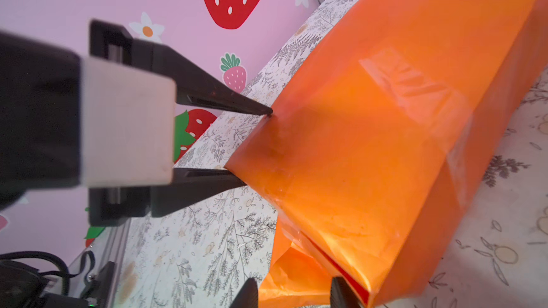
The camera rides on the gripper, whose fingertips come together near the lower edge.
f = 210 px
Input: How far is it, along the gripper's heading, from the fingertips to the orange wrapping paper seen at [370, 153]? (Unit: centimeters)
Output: 2.7 centimeters
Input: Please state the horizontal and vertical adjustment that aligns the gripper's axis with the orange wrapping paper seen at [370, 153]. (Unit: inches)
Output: 1.3 inches right and 2.0 inches up
